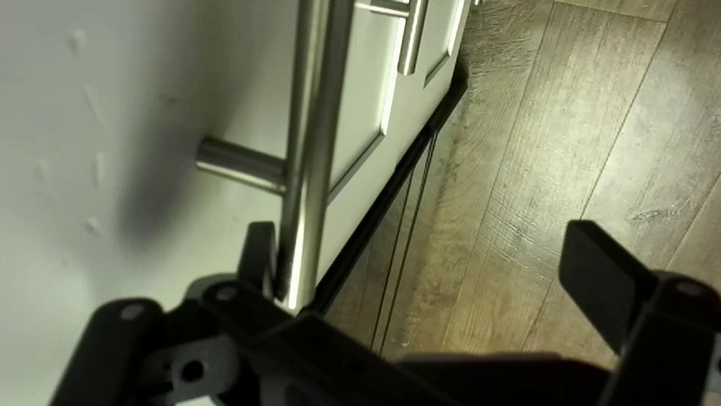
Is it the case that pixel (132,400) lies farther from the camera than pixel (463,235)?
Answer:
No
Find the depth of pixel (418,308). No need to be exact. Spell it out.
Answer:
One hundred thirteen centimetres
Looking at this photo, is pixel (432,250) or pixel (494,109) farther from where the picture was taken?
Answer:
Pixel (432,250)
How far back from the lens is pixel (504,325)? No need to be exact. Spell it out.
Answer:
One hundred eight centimetres
how far pixel (494,109) from pixel (132,400)
No need to be exact. Spell it out.
Answer:
Eighty-seven centimetres
Depth of pixel (547,290) from the viewer? No need to be exact. Spell it out.
Answer:
One hundred one centimetres
Estimate how far pixel (418,308) lies from pixel (432,250) in the physical scene. No need to be exact. Spell it out.
Answer:
Fifteen centimetres
Measure pixel (504,325) to pixel (547,290), straight line. No need to be exact. Spell it out.
Answer:
Twelve centimetres
